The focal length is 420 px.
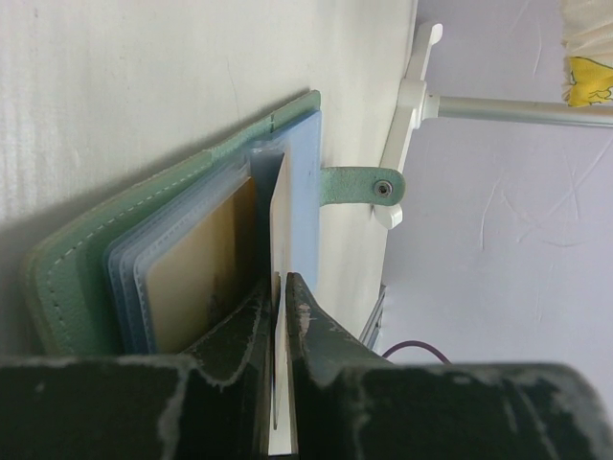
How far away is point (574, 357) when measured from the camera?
62.7 centimetres

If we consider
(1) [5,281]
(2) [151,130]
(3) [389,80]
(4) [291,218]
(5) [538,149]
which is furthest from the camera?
(5) [538,149]

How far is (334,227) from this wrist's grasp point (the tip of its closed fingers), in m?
0.134

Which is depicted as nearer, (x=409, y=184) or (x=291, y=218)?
(x=291, y=218)

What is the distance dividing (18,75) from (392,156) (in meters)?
0.404

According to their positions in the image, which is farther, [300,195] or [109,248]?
[300,195]

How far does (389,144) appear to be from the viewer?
44.9cm

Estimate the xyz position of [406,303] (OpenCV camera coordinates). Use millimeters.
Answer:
(165, 121, 694)

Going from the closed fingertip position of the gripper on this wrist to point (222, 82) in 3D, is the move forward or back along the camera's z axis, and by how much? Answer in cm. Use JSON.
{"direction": "back", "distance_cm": 3.0}

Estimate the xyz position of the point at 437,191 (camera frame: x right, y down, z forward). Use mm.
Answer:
(198, -59, 642)

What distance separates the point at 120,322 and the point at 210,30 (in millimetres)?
78

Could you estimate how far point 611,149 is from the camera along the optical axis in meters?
0.561

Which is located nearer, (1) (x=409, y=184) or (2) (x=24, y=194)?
(2) (x=24, y=194)

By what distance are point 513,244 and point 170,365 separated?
66.9 cm

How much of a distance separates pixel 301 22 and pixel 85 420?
173 millimetres

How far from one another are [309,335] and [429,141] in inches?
23.39

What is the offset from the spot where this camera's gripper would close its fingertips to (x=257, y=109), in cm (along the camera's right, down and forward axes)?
(-0.7, -6.1, -0.7)

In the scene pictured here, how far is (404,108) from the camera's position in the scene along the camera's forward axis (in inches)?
18.80

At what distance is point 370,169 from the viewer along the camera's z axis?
0.221 meters

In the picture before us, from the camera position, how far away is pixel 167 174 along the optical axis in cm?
9.4

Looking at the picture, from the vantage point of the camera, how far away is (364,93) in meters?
0.306

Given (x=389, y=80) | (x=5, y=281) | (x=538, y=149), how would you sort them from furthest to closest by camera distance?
(x=538, y=149) → (x=389, y=80) → (x=5, y=281)

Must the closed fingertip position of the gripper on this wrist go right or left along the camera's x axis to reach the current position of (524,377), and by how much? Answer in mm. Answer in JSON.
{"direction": "right", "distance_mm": 27}

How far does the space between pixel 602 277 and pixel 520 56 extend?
0.327 meters

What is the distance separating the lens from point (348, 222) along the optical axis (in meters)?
0.320

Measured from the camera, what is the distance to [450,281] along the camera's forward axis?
66.3 centimetres

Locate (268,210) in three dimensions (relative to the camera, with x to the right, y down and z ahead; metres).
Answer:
(-0.013, -0.007, 0.141)
